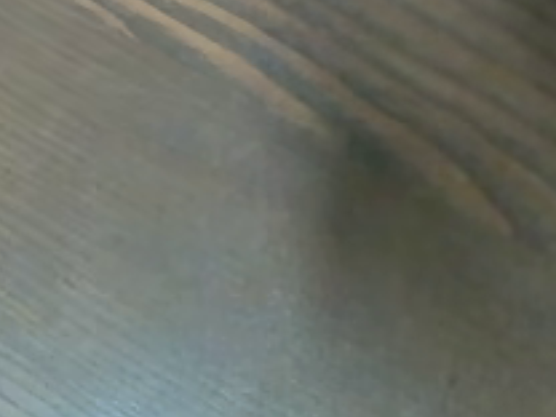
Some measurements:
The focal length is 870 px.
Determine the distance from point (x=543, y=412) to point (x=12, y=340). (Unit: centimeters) 16.4 centimetres.
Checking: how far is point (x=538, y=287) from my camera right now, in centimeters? 26.6 centimetres.
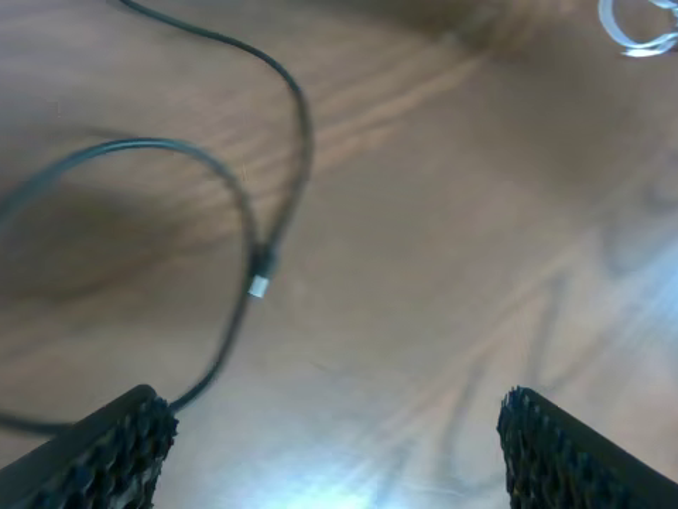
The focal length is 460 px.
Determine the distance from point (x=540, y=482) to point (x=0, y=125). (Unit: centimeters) 35.4 centimetres.
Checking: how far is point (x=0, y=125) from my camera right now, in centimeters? 29.3 centimetres.
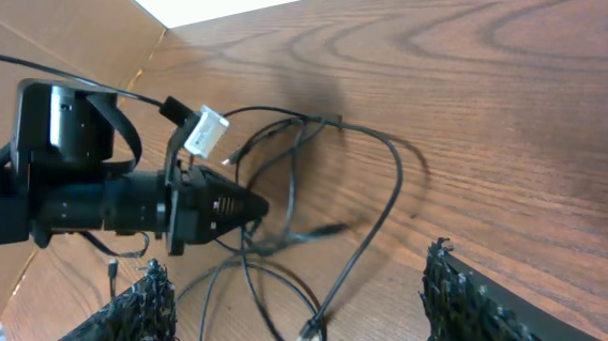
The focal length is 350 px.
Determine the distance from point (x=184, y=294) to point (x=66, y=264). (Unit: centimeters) 38.7 centimetres.
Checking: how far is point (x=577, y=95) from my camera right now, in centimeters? 28.5 centimetres.
